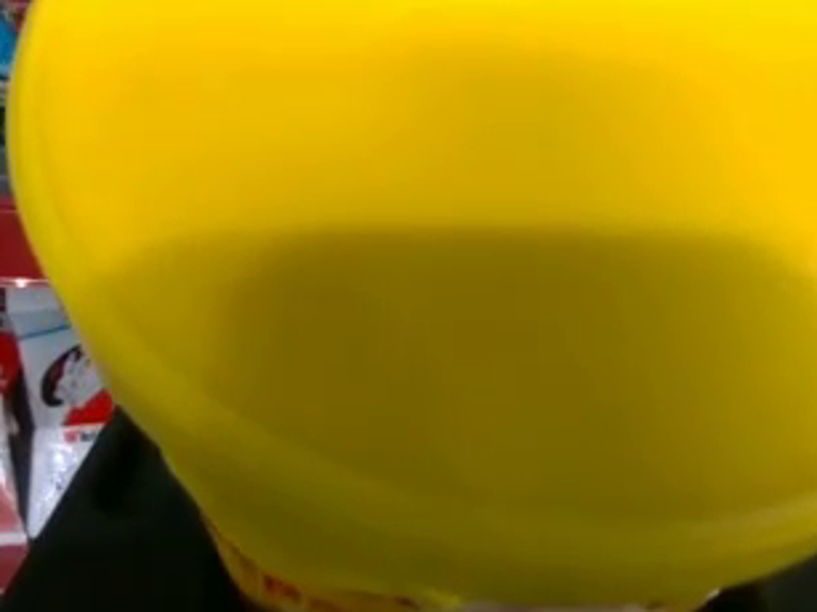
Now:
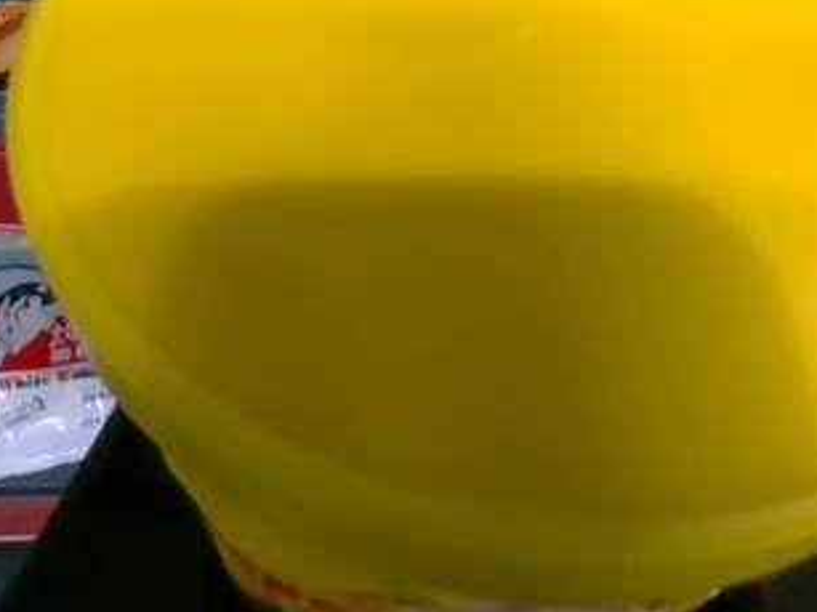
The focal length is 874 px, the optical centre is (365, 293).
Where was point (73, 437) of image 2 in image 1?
hidden
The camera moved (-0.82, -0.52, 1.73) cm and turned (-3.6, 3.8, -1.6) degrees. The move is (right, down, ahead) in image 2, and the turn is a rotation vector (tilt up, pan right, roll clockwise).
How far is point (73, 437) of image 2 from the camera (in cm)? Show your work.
Match in image 1: hidden, so can't triangulate
Depth ≈ 69.4 cm
